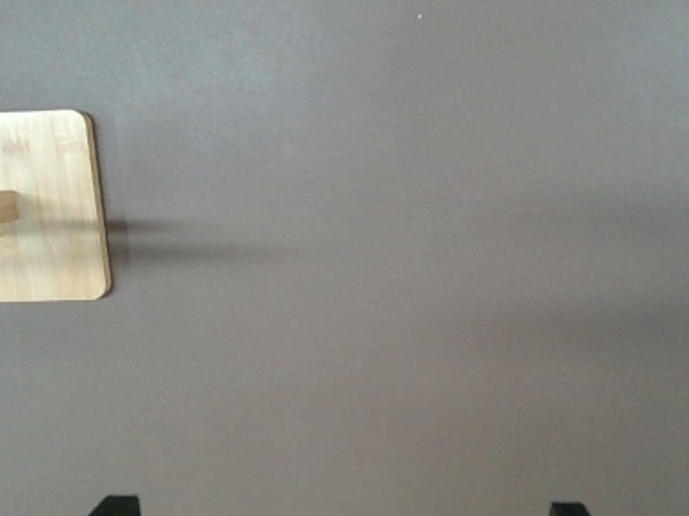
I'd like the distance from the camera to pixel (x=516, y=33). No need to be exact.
It's about 22 in away.

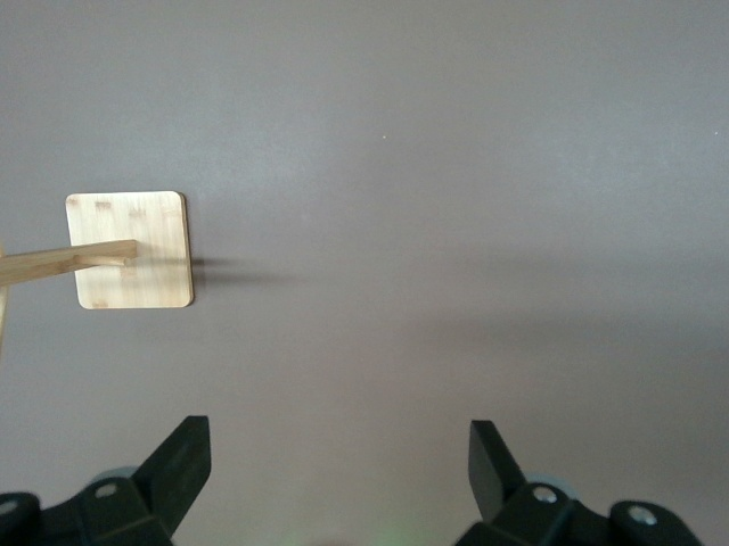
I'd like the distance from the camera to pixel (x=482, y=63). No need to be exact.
It's about 22 in away.

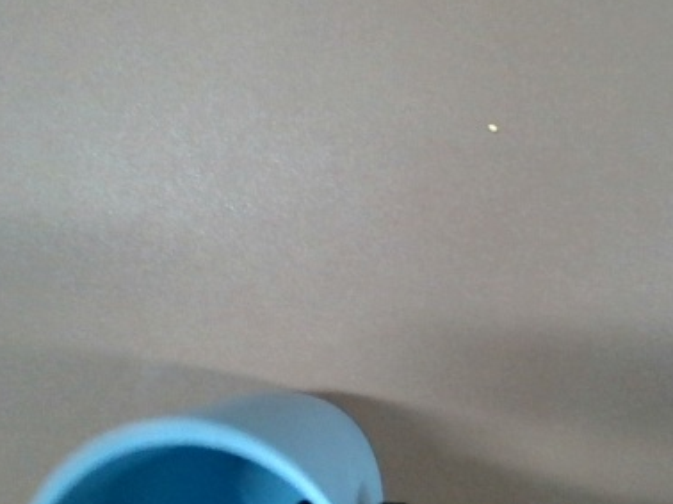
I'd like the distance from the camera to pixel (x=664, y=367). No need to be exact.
It's about 9 in away.

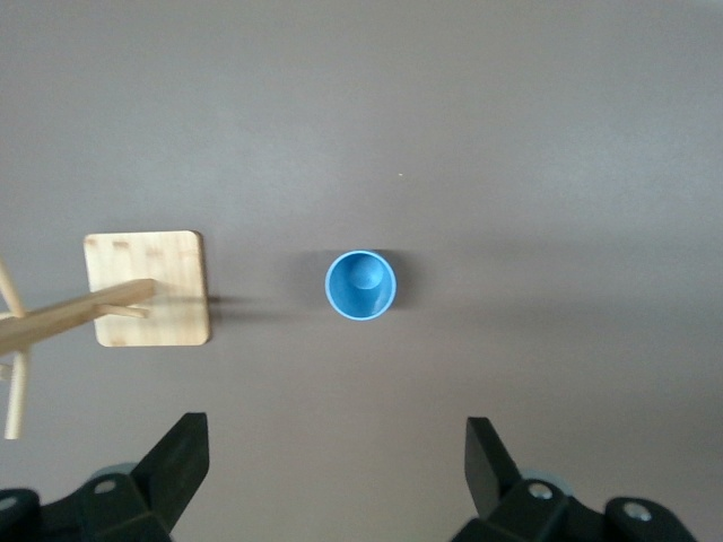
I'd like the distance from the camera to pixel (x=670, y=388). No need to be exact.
It's about 24 in away.

